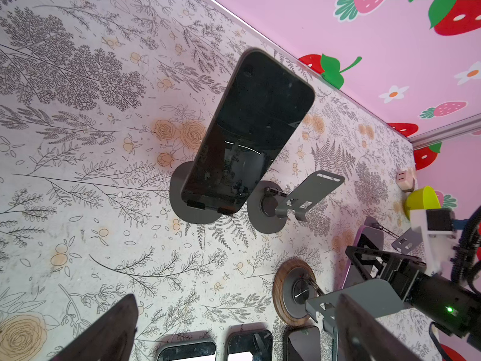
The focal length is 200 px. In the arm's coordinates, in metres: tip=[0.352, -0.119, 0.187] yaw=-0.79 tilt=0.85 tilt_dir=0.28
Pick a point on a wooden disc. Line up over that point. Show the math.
Wooden disc: at (292, 263)
Going straight down, the gripper lands at: (164, 269)
Error right in the image ≈ 0.202 m
Error up in the image ≈ -0.003 m
Image right, in the arm's axes = (cos(yaw), sin(yaw)) = (cos(-0.79), sin(-0.79)) = (0.704, -0.710)
Image up, in the arm's axes = (-sin(yaw), cos(yaw)) = (0.710, 0.704)
Move = error right × image right + error up × image up = 0.202 × (0.704, -0.710) + (-0.003) × (0.710, 0.704) = (0.140, -0.146) m
New position = tip + move = (0.352, -0.119) + (0.140, -0.146) = (0.492, -0.265) m
Distance to move = √(0.140² + (-0.146)²) = 0.202 m
Lined up to begin with (within 0.02 m)? 0.202 ≥ 0.02, so no
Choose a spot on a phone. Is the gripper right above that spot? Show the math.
Phone: at (267, 102)
Going straight down, the gripper lands at: (164, 269)
Error right in the image ≈ 0.040 m
Error up in the image ≈ 0.130 m
Image right, in the arm's axes = (cos(yaw), sin(yaw)) = (cos(-0.79), sin(-0.79)) = (0.704, -0.710)
Image up, in the arm's axes = (-sin(yaw), cos(yaw)) = (0.710, 0.704)
Move = error right × image right + error up × image up = 0.040 × (0.704, -0.710) + 0.130 × (0.710, 0.704) = (0.120, 0.063) m
New position = tip + move = (0.352, -0.119) + (0.120, 0.063) = (0.472, -0.056) m
Distance to move = √(0.120² + 0.063²) = 0.136 m
Lined up (within 0.02 m)? 0.136 ≥ 0.02, so no
